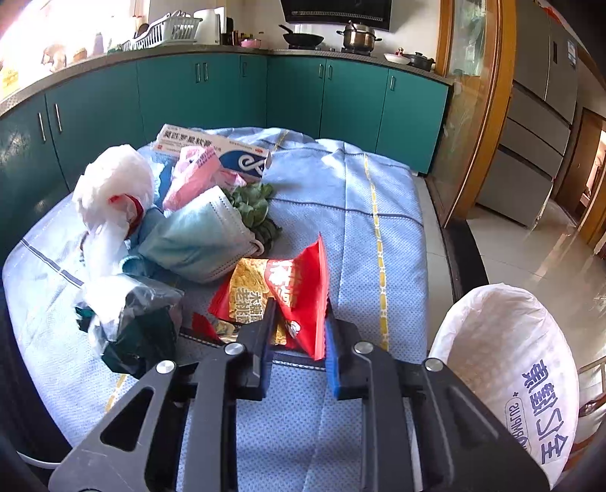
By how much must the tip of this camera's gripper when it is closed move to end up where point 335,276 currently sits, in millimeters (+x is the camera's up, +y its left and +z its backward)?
(13, -25, -48)

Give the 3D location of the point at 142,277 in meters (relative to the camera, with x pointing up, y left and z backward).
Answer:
(-0.020, 0.100, -0.121)

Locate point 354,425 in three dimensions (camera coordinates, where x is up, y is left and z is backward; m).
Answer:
(-0.098, -0.029, -0.096)

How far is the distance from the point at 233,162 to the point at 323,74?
4.884 feet

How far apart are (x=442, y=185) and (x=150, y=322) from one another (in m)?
1.475

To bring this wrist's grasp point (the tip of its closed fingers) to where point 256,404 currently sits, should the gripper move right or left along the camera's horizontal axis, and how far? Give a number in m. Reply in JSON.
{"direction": "left", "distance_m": 0.025}

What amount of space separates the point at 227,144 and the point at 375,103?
4.796ft

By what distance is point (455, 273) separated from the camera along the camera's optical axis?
0.844 m

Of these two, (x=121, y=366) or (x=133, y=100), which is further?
(x=133, y=100)

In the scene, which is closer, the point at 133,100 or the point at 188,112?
the point at 133,100

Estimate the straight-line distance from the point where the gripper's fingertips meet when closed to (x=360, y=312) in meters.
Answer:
0.049

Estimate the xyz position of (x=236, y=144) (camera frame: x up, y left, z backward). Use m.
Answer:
(0.116, 0.074, -0.244)

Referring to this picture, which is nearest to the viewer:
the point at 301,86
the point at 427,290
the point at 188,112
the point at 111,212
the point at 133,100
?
the point at 111,212

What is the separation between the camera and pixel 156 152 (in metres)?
0.203

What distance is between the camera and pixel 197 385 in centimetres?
6.2

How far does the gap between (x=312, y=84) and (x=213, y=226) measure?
1.617m

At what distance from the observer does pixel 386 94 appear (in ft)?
4.022

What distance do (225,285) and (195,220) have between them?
0.047 m

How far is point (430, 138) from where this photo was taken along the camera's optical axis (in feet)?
4.289

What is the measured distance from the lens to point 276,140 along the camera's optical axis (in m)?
0.375

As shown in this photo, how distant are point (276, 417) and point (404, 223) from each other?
8.55 inches

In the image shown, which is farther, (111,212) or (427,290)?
(427,290)

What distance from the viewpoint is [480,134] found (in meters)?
0.713

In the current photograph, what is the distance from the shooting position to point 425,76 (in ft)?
3.417

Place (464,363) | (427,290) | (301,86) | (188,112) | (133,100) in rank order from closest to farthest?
(427,290)
(464,363)
(133,100)
(188,112)
(301,86)

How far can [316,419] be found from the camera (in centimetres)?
9.9

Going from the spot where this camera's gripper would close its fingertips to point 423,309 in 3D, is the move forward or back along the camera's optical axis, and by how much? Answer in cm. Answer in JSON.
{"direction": "forward", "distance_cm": 2.6}
